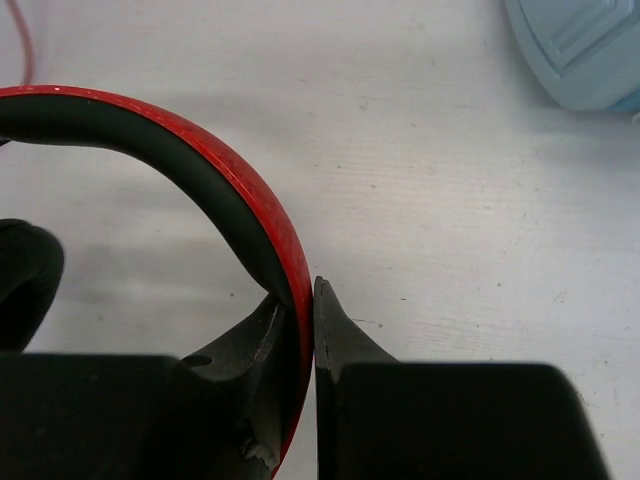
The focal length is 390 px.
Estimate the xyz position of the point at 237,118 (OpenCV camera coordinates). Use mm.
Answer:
(-52, -79, 243)

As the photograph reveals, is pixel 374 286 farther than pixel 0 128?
Yes

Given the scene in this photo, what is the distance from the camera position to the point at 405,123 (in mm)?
230

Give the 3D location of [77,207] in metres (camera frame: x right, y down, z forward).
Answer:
(-0.162, -0.026, 0.259)

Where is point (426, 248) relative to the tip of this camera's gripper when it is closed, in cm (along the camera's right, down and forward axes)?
(6.9, -1.5, 8.1)

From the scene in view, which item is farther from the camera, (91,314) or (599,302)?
(91,314)

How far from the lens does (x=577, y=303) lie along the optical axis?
0.220 m

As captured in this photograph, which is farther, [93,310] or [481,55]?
[93,310]

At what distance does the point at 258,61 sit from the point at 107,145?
0.157 metres

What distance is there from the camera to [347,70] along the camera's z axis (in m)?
0.234

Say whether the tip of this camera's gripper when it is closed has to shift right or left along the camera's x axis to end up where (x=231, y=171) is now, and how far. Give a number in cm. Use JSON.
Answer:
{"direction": "left", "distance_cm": 1.9}

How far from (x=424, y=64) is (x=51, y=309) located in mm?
288

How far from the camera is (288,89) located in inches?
9.40

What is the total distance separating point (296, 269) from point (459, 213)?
14.5 cm

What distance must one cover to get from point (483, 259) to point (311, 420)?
0.142 m

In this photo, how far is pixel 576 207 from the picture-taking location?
0.219m

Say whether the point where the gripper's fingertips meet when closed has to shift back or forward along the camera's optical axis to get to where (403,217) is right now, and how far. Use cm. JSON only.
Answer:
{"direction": "forward", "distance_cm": 8.2}

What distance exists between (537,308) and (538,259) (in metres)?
0.028

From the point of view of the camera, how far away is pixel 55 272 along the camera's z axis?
0.508 ft

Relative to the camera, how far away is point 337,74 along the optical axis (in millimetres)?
235

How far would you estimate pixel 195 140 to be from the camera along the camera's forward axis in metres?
0.109

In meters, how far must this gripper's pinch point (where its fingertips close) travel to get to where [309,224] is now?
0.094

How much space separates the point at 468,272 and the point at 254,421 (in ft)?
0.606

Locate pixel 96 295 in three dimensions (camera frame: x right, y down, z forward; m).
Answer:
(-0.149, 0.033, 0.259)

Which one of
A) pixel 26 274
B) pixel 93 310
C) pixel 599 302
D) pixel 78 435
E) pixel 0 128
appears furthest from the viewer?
pixel 93 310

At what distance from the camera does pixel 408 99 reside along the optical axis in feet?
0.753

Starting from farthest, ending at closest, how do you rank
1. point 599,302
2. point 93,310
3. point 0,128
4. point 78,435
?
1. point 93,310
2. point 599,302
3. point 0,128
4. point 78,435
